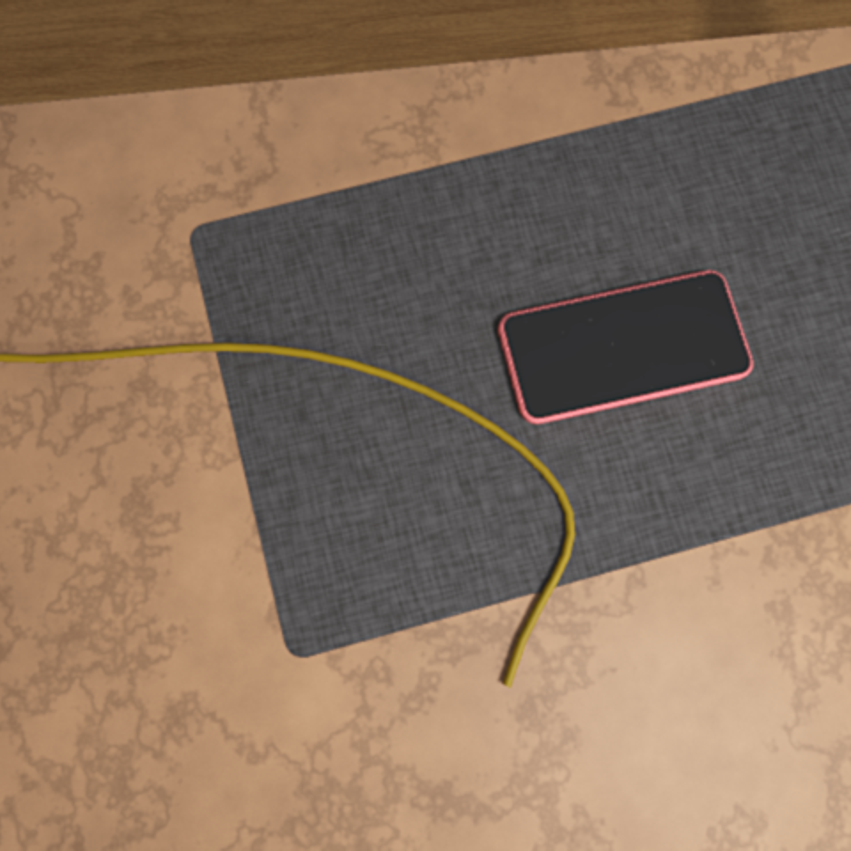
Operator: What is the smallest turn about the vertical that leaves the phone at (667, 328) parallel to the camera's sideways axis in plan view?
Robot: about 13°
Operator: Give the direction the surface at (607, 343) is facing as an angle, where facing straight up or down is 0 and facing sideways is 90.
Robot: about 0°
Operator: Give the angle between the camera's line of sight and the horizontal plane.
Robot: about 79°
